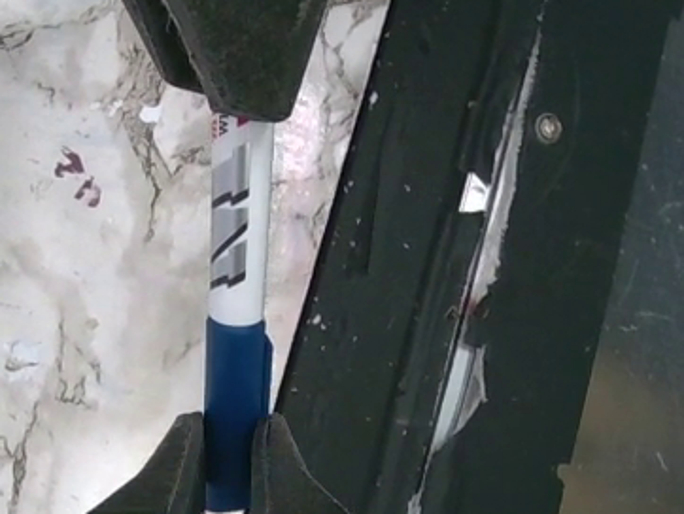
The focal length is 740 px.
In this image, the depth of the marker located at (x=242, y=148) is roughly 5 inches.
